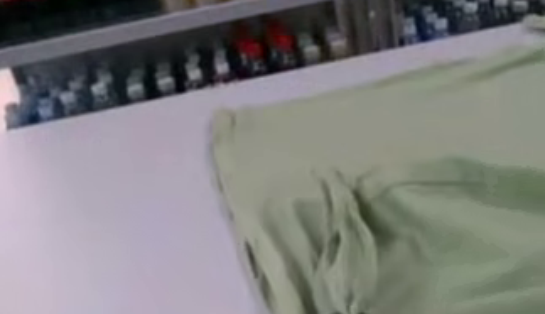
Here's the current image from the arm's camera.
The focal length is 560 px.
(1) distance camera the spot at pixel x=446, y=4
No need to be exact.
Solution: Approximately 1.5 m.
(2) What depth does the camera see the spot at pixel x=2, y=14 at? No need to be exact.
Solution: Approximately 1.3 m.
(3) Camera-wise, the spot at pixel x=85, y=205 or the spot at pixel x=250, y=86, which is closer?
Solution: The spot at pixel x=85, y=205.
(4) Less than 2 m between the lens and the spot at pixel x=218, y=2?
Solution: Yes.
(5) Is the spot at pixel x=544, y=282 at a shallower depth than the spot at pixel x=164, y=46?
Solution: Yes.
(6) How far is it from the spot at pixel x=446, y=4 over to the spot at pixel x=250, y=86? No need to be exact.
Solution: Approximately 1.1 m.
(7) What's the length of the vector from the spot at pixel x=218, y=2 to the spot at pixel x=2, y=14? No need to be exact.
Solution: Approximately 0.5 m.
